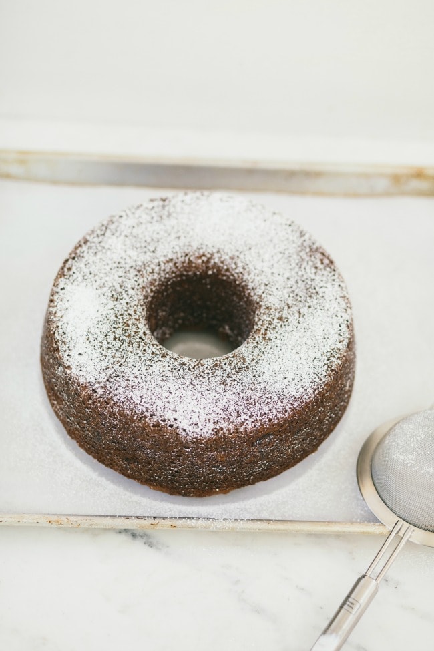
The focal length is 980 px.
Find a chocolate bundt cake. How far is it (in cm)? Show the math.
Location: (185, 392)
Edges: (44, 339), (351, 347)
Size in the image = √((351 - 44)² + (347 - 339)²) = 307 px
True size ≈ 23.5 cm
Depth = focal length × true size / size in the image = 980 × 23.5 / 307 = 75.0 cm
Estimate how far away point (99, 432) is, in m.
0.732
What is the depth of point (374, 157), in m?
0.968
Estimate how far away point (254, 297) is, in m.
0.777
